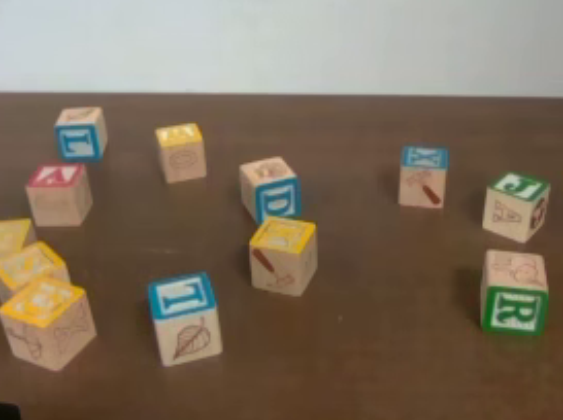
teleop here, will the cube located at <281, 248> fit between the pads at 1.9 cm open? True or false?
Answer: False.
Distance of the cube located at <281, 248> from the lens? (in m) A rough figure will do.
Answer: Roughly 0.36 m.
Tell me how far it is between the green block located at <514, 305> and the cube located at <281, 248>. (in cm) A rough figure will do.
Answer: Roughly 13 cm.
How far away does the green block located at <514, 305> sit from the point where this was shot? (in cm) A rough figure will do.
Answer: Roughly 34 cm.
